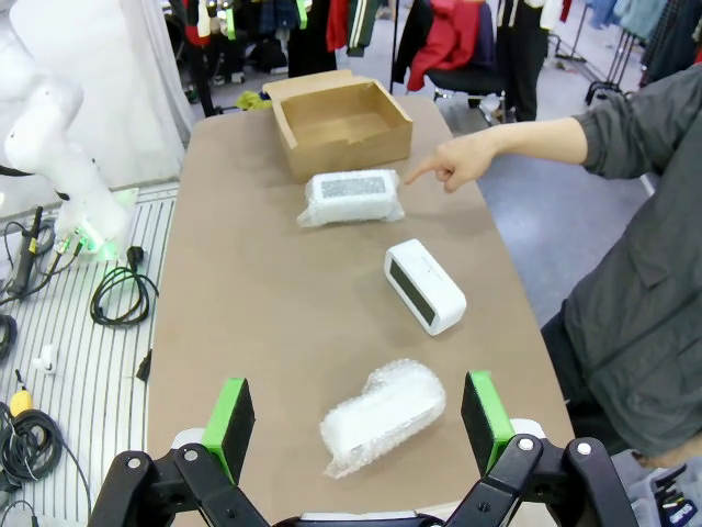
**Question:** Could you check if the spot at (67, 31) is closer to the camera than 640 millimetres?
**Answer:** no

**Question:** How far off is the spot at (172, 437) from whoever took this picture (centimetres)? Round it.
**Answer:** around 48 centimetres

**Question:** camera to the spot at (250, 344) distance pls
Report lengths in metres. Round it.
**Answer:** around 0.57 metres

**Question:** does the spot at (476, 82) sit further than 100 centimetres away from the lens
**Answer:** yes

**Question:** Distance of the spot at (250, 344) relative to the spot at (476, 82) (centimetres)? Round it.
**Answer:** around 200 centimetres

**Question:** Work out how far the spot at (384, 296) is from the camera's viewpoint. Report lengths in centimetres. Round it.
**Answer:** around 61 centimetres

